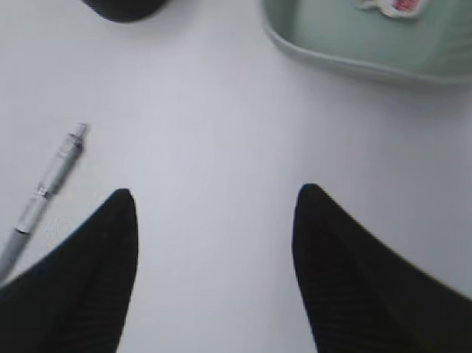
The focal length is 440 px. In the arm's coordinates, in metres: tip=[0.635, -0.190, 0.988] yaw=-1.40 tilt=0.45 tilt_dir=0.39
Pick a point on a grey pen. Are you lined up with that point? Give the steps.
Grey pen: pixel (70, 151)
Where the gripper would land: (240, 165)
Offset right in the picture ≈ -0.130 m
Offset up in the picture ≈ 0.011 m
Picture right, in the arm's axes = (cos(yaw), sin(yaw)) = (cos(-1.40), sin(-1.40)) = (0.170, -0.985)
Picture up, in the arm's axes = (-sin(yaw), cos(yaw)) = (0.985, 0.170)
Move = offset right · picture right + offset up · picture up = -0.130 · (0.170, -0.985) + 0.011 · (0.985, 0.170) = (-0.011, 0.130) m
Target = tip + move = (0.635, -0.190) + (-0.011, 0.130) = (0.624, -0.060) m
Length of the move = √((-0.011)² + 0.130²) = 0.130 m
Lined up (within 0.02 m)? 0.130 ≥ 0.02, so no
